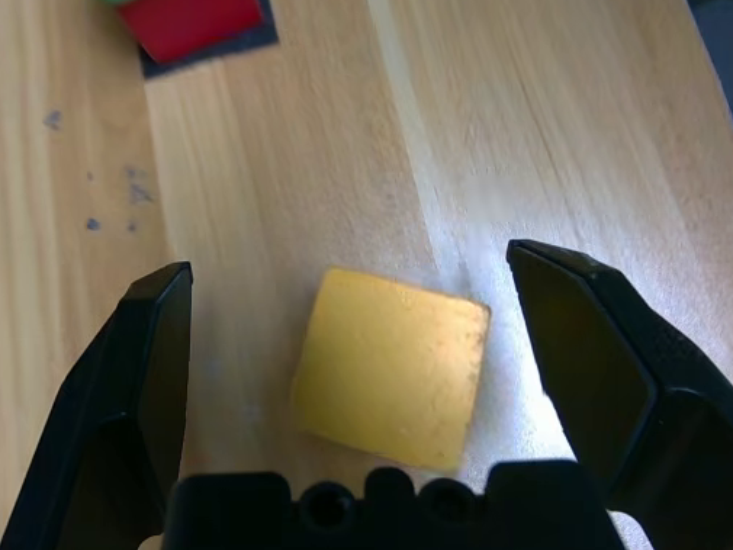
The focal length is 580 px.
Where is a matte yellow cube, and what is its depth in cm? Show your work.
Pixel: (389, 366)
Edges: (302, 347), (477, 392)
Size in the image = sqrt((477 - 302)^2 + (392 - 347)^2) = 181 px
True size: about 4.0 cm
Distance from the camera = focal length * true size / size in the image = 580 * 4.0 / 181 = 12.8 cm
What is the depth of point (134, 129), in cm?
20.3
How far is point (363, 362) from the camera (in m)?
0.132
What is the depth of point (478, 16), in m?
0.188
